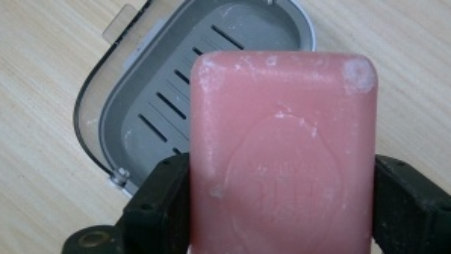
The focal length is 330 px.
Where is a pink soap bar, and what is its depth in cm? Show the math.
Position in the image: (283, 105)
Opposite edges: (191, 184), (371, 184)
Apparent size = 371 - 191 = 180 px
Real size ~ 4.8 cm
Depth = focal length * real size / apparent size = 330 * 4.8 / 180 = 8.8 cm
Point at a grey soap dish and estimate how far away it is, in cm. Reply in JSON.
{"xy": [203, 17], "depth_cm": 19.1}
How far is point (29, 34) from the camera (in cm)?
22.4
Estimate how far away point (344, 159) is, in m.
0.084
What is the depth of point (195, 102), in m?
0.086
